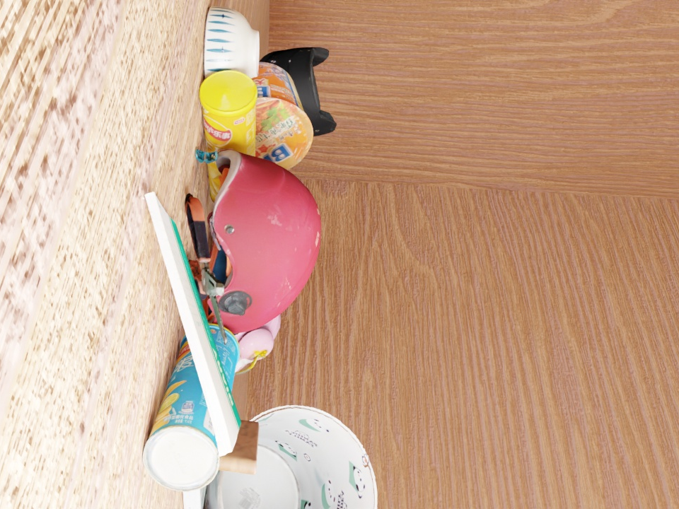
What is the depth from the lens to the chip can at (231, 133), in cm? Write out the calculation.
Opposite edges: (203, 79), (216, 196)
Actual size parallel to the image plane: about 15.9 cm
Size in the image = sqrt((216 - 203)^2 + (196 - 79)^2) = 118 px
Focal length: about 650 px
Depth = focal length * actual size / size in the image = 650 * 15.9 / 118 = 87.6 cm
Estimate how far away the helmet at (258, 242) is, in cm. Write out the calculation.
Opposite edges: (237, 151), (237, 333)
Actual size parallel to the image plane: about 22.9 cm
Size in the image = 333 - 151 = 182 px
Depth = focal length * actual size / size in the image = 650 * 22.9 / 182 = 81.8 cm
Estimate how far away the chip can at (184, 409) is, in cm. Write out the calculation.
Opposite edges: (226, 330), (172, 489)
Actual size parallel to the image plane: about 17.4 cm
Size in the image = sqrt((226 - 172)^2 + (489 - 330)^2) = 168 px
Depth = focal length * actual size / size in the image = 650 * 17.4 / 168 = 67.3 cm
